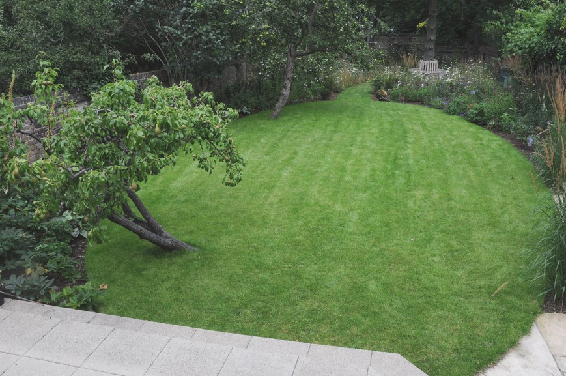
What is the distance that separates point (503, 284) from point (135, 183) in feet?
11.3

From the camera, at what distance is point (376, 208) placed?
6104 millimetres

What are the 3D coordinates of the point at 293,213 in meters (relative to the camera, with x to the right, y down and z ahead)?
(0.13, 0.32, 6.04)

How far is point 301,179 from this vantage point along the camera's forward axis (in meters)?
7.12

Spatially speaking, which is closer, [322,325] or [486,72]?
[322,325]

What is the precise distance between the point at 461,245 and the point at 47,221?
14.8 ft

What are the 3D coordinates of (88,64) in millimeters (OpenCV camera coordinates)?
(-3347, -2129, 8136)

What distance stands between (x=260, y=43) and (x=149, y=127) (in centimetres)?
647

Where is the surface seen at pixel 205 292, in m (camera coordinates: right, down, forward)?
(-0.73, 0.99, 4.49)

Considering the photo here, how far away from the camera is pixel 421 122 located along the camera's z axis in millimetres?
9941

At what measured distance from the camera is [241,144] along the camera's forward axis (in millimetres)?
8818

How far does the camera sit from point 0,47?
7.97 meters

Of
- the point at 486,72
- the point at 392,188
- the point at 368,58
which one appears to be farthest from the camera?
the point at 486,72

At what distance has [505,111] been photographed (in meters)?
9.40

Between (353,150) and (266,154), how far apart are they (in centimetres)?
152

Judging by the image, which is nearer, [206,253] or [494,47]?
[206,253]

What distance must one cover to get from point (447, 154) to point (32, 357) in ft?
22.5

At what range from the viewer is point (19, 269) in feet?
15.0

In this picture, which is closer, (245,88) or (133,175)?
(133,175)

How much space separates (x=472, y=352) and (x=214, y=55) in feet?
25.5

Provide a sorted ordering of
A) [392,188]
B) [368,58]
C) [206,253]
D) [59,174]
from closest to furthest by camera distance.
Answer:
[59,174] < [206,253] < [392,188] < [368,58]

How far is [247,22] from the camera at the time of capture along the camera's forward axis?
9.37m

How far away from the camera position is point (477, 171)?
7274 millimetres
